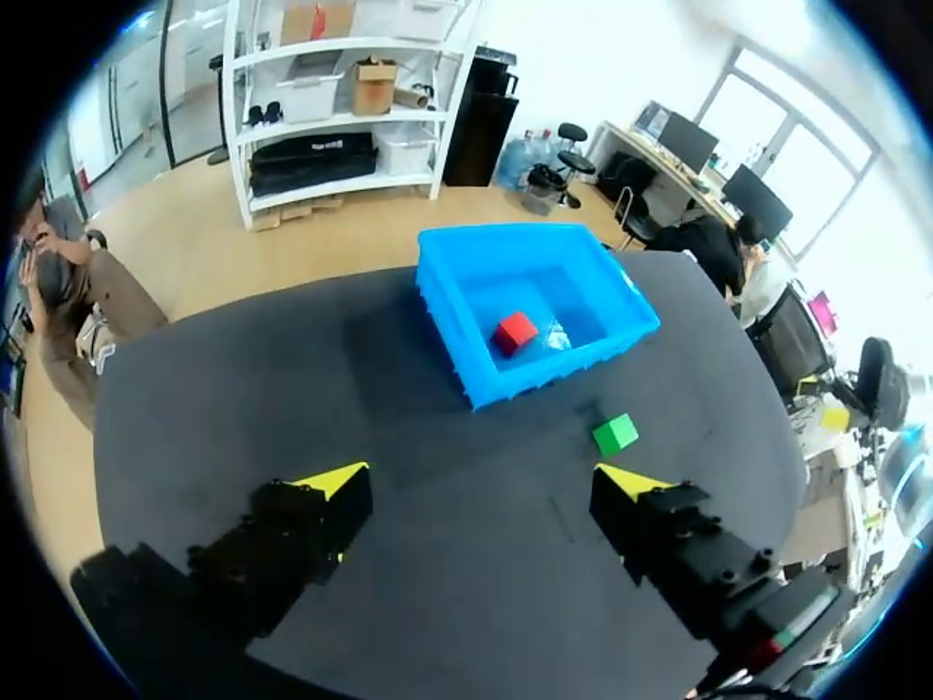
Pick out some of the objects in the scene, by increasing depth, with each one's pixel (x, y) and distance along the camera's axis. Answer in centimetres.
1. green cube: [620, 432]; 26.5 cm
2. red cube: [515, 331]; 28.6 cm
3. blue plastic bin: [585, 309]; 37.6 cm
4. cardboard box: [268, 219]; 121.3 cm
5. cardboard box: [301, 209]; 127.5 cm
6. white plastic box: [406, 148]; 129.1 cm
7. computer monitor: [685, 140]; 145.9 cm
8. black office chair: [631, 212]; 150.8 cm
9. water bottle: [518, 155]; 171.7 cm
10. black office chair: [572, 136]; 171.8 cm
11. water bottle: [545, 146]; 177.8 cm

